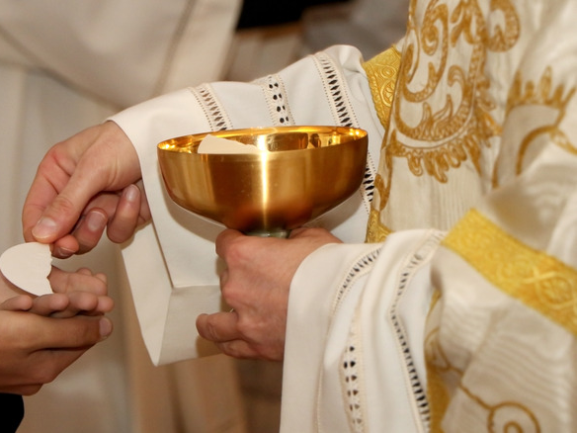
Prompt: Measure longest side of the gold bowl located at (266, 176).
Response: 143 mm

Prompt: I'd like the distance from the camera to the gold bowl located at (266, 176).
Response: 904 mm

